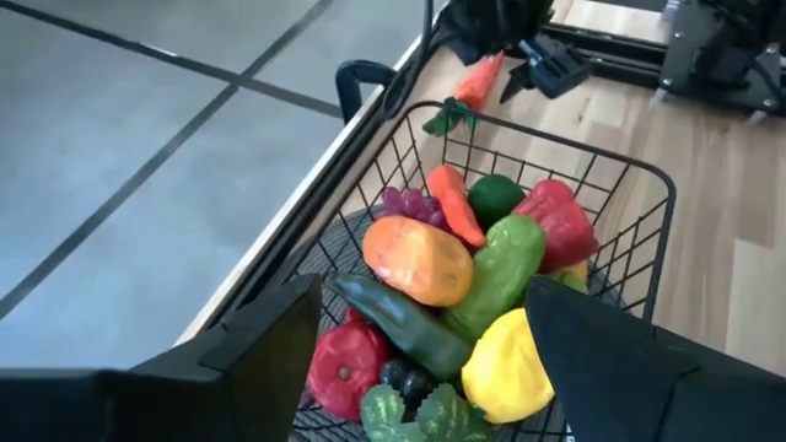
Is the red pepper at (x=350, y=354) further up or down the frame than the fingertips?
down
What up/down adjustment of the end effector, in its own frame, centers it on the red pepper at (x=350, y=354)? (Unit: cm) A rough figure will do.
down: 12 centimeters
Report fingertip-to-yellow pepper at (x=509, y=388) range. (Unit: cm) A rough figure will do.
roughly 13 centimeters
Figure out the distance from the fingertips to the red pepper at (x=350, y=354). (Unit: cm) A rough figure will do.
roughly 18 centimeters
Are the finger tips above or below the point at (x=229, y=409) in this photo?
above
